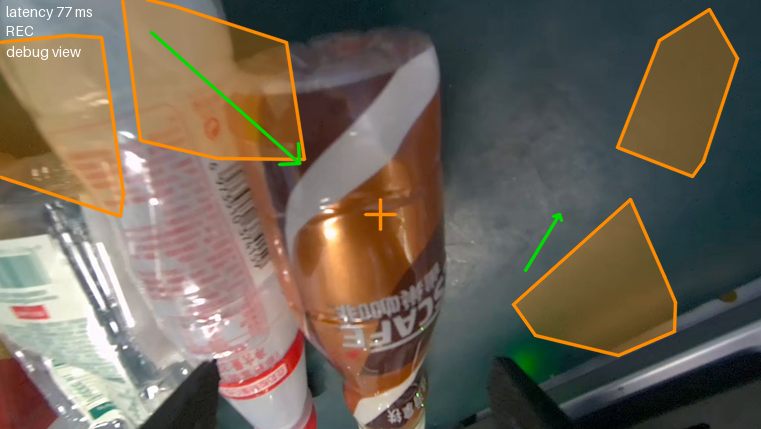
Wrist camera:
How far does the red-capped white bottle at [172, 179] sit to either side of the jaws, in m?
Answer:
0.05 meters to the left
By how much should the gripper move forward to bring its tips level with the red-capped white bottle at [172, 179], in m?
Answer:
0.02 meters
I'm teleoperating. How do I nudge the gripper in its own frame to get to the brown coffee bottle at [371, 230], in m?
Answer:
0.01 meters to the right, 0.04 meters up, 0.01 meters forward
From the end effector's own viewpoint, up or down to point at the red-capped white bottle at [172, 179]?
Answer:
up
